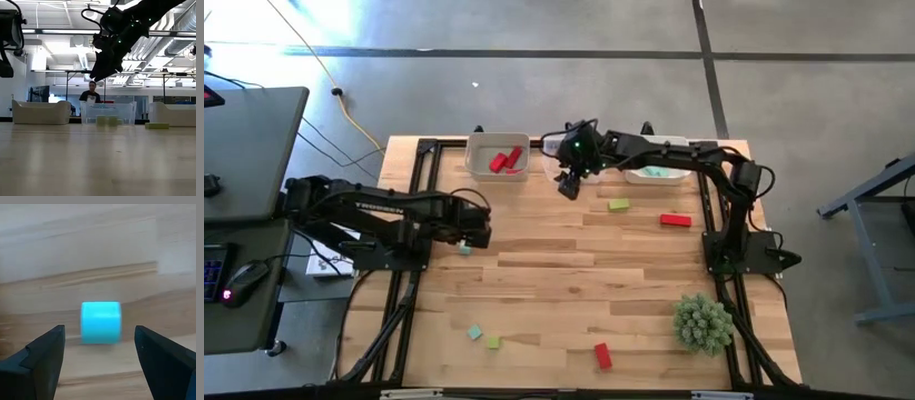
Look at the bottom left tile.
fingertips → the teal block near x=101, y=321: 2 cm.
